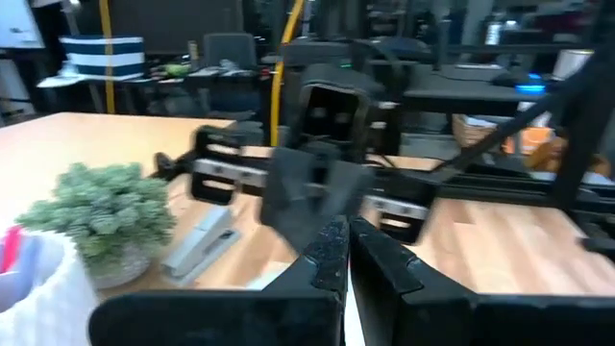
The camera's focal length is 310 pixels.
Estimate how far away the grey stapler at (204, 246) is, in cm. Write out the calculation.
Actual span: about 11.4 cm
Edges: (171, 282), (232, 216)
Span in the image = sqrt((232 - 171)^2 + (282 - 216)^2) = 90 px
Depth = focal length * actual span / span in the image = 310 * 11.4 / 90 = 39.3 cm
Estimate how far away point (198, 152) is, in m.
0.224
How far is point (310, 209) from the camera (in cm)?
17.7
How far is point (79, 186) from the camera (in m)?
0.323
